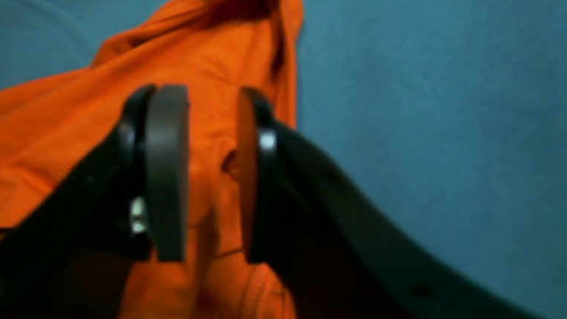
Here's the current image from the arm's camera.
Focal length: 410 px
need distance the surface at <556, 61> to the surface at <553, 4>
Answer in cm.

2.2 cm

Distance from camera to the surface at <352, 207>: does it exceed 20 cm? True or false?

False

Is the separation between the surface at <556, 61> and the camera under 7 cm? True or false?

False

